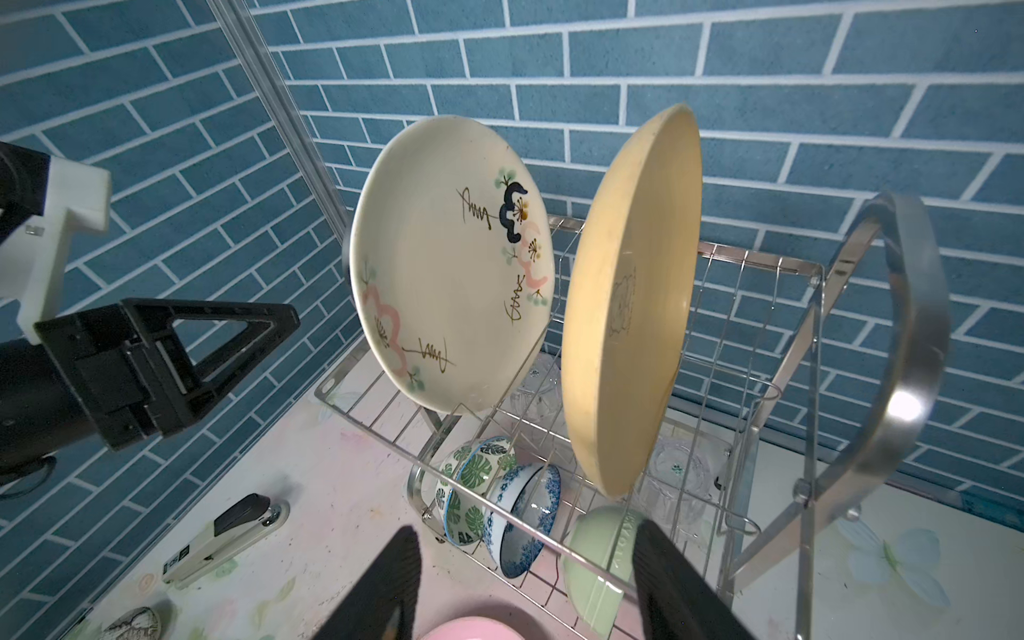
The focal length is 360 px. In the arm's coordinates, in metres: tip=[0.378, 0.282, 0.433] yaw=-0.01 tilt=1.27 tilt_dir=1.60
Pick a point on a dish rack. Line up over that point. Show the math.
Dish rack: at (913, 310)
Where the gripper would land: below the picture
Gap right in the picture ≈ 0.154 m
Gap up in the picture ≈ 0.074 m
Picture right, in the arm's axes = (cos(yaw), sin(yaw)) = (cos(-0.01), sin(-0.01)) = (1.000, -0.010)
Picture up, in the arm's axes = (-sin(yaw), cos(yaw)) = (0.010, 1.000)
Move = gap right * picture right + gap up * picture up = 0.154 * (1.000, -0.010) + 0.074 * (0.010, 1.000) = (0.155, 0.072) m
Target = tip + move = (0.378, 0.282) + (0.155, 0.072) = (0.533, 0.354) m
Length of the move = sqrt(0.155^2 + 0.072^2) = 0.171 m
Lined up already (within 0.02 m)? 0.171 >= 0.02, so no
